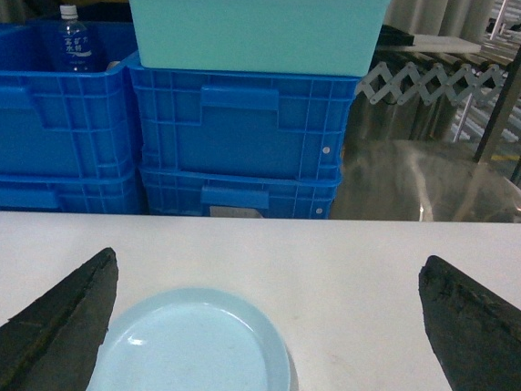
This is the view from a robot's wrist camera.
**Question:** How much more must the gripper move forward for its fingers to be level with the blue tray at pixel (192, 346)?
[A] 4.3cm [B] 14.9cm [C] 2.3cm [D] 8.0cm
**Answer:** B

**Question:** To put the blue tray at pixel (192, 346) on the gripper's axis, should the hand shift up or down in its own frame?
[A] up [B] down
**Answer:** B

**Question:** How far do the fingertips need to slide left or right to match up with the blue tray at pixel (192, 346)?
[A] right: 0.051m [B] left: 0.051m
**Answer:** B

